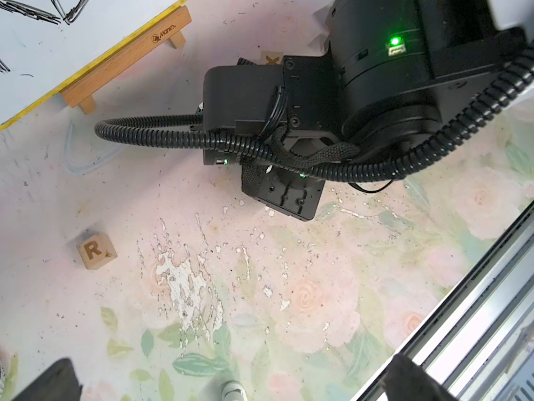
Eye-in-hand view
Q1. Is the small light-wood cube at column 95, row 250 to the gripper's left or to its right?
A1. Left

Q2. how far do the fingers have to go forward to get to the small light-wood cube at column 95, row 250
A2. 23.0 centimetres

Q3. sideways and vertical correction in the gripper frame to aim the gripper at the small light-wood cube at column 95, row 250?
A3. 15.6 centimetres left, 14.4 centimetres down

